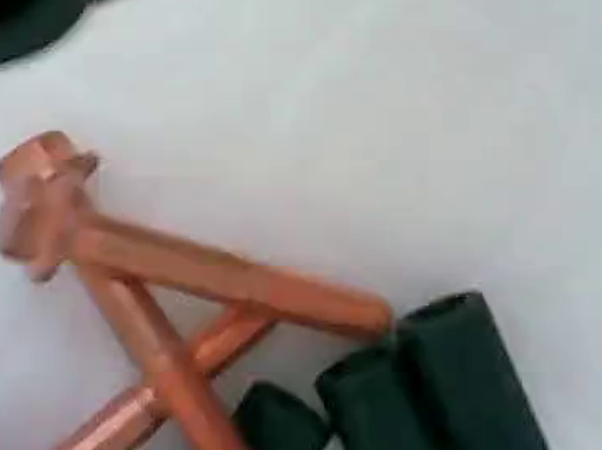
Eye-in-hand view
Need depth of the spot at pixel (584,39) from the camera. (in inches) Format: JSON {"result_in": 12.0}
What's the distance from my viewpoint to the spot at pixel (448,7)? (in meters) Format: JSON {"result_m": 0.299}
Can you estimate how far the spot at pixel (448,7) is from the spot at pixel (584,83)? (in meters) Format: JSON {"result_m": 0.063}
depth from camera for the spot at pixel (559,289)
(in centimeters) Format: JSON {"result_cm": 29.8}
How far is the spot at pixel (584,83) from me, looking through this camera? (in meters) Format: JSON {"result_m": 0.306}
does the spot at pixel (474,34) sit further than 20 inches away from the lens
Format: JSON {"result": false}
